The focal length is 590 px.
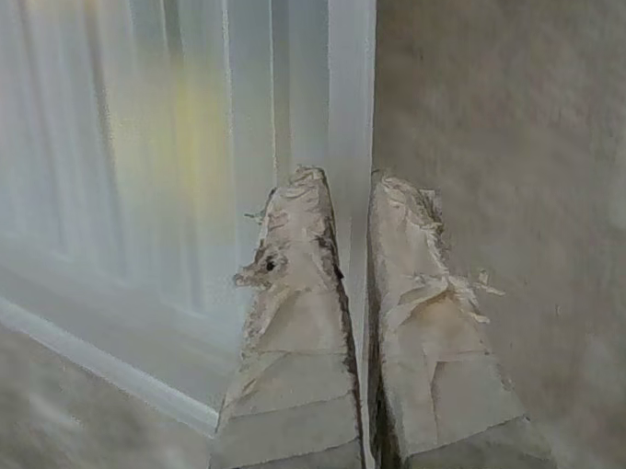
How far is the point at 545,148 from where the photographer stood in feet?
0.632

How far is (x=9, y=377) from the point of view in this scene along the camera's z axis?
0.498 m

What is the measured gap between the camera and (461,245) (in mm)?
222

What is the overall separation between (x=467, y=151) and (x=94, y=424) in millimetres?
364

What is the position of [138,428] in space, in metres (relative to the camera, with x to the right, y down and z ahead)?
(-0.121, 0.134, 0.407)

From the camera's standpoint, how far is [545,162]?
0.637 ft

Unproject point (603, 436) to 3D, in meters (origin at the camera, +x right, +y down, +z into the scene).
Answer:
(0.106, 0.074, 0.219)

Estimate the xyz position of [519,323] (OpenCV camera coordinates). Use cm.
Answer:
(7.6, 3.3, 22.0)

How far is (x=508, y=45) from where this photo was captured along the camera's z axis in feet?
0.614

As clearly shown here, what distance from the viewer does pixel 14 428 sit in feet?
1.752

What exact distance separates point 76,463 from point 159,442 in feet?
0.450

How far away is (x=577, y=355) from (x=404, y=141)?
98mm

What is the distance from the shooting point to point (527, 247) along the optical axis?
208 millimetres

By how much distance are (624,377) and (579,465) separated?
4.5 cm

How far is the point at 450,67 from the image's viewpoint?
0.200 metres

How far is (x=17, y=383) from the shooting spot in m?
0.493
